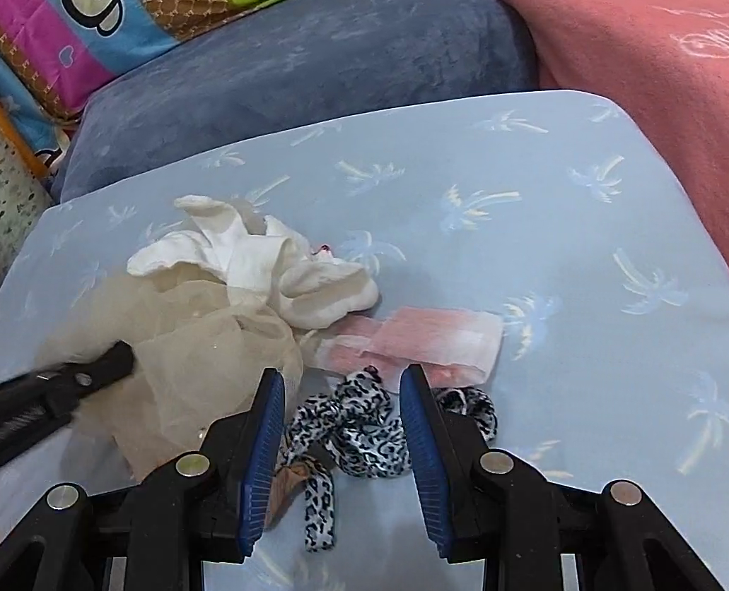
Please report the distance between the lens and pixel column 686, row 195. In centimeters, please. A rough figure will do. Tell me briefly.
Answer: It's roughly 24 cm from the lens.
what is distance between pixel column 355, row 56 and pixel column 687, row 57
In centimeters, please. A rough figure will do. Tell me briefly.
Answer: Looks like 40 cm.
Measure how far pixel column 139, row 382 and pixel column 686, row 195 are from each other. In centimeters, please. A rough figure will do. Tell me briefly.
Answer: That's roughly 35 cm.
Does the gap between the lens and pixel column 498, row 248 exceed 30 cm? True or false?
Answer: False
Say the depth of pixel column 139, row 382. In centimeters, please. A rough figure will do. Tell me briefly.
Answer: Looks like 18 cm.
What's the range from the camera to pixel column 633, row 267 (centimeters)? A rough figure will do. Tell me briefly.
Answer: Its depth is about 22 cm.
